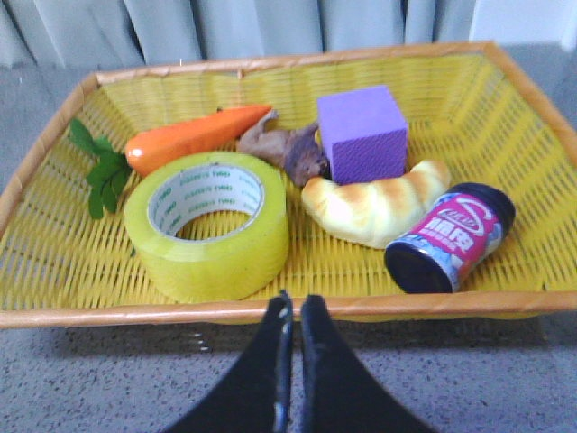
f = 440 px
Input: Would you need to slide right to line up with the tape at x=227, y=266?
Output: No
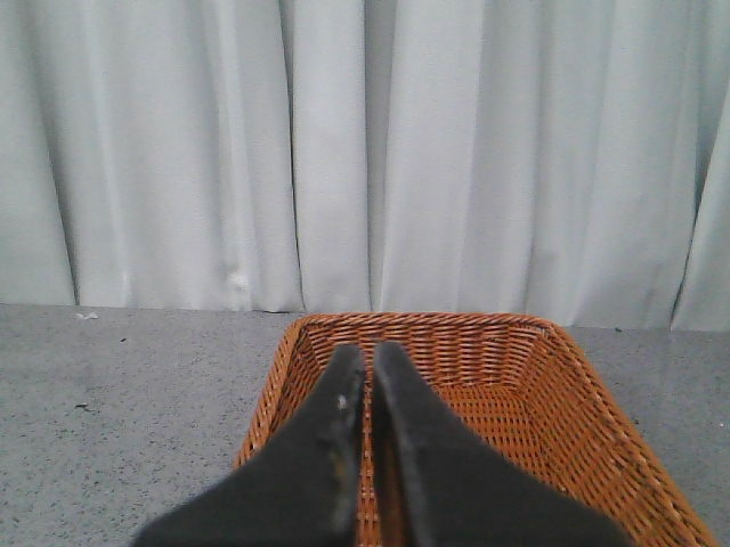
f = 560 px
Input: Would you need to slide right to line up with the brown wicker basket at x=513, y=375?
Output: Yes
